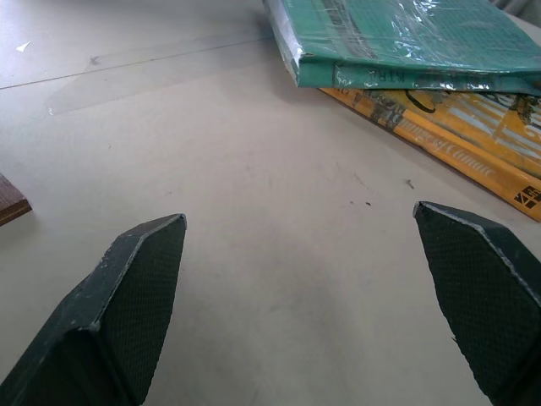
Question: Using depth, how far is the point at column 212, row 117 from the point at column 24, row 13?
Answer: Around 17.4 cm.

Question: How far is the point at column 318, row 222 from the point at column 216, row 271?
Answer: Around 5.8 cm.

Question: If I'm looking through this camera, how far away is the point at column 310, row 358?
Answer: Around 12.4 cm.

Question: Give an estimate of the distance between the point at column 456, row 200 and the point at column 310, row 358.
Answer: Around 14.1 cm.

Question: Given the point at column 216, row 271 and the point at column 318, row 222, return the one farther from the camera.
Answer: The point at column 318, row 222.

